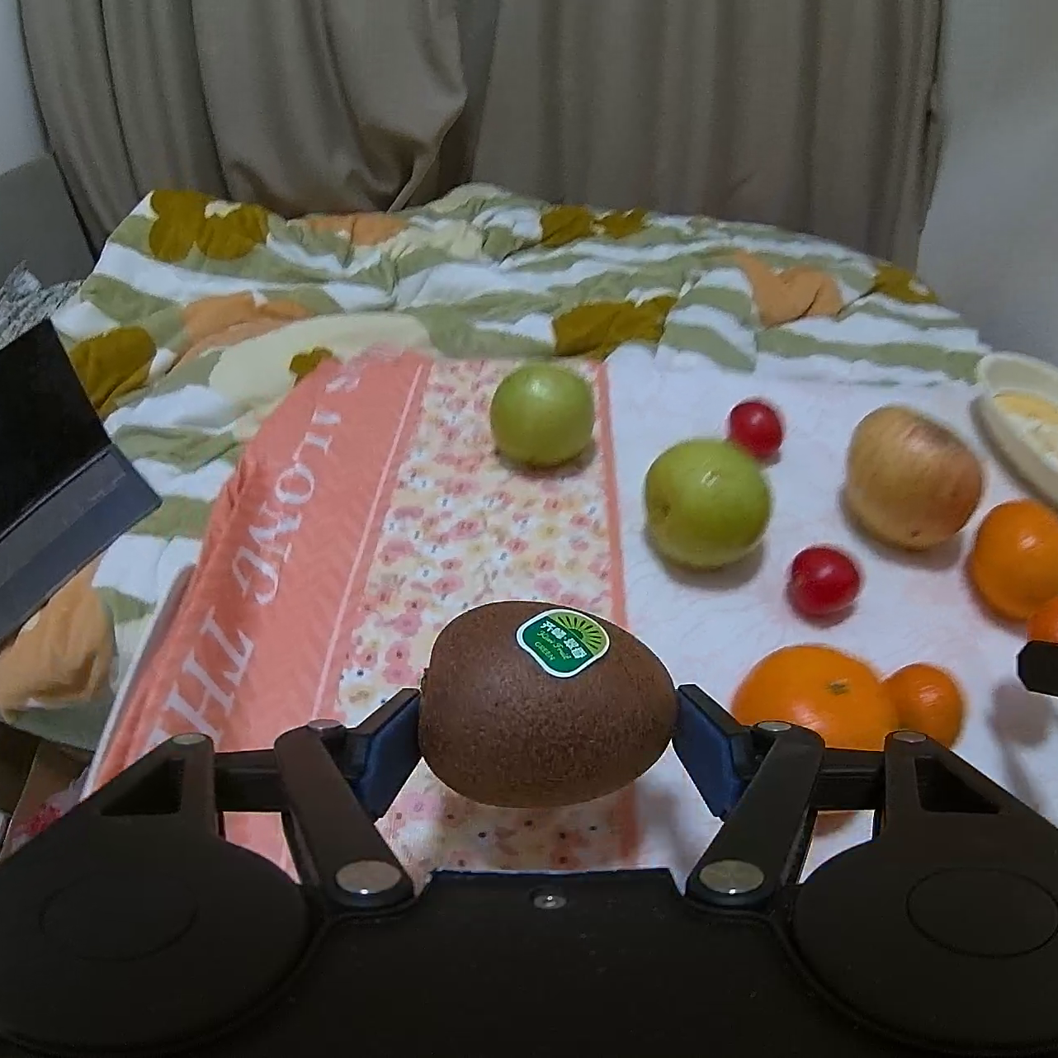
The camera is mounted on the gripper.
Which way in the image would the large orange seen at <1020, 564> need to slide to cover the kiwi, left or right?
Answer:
left
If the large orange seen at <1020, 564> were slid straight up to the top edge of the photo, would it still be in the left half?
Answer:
no
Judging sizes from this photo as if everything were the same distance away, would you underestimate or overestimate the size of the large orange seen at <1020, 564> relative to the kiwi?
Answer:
underestimate
